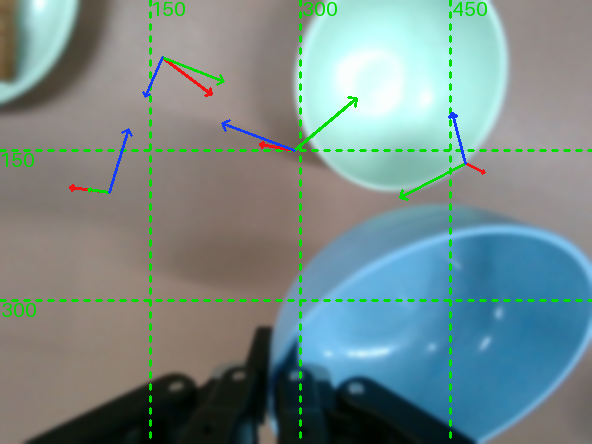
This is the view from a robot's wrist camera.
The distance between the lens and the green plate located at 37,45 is 23.9 cm.
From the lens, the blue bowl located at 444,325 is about 19.4 cm away.
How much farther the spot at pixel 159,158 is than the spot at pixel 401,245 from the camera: 16.6 cm.
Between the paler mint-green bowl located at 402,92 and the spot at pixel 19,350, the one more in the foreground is the paler mint-green bowl located at 402,92.
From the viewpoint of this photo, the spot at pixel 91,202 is 28.7 cm away.
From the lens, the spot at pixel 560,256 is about 14.2 cm away.
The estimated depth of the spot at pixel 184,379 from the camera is 11.4 cm.
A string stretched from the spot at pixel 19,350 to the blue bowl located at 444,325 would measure 36.6 cm.
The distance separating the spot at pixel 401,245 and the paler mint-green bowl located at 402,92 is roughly 19.5 cm.
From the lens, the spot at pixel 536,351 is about 16.8 cm away.
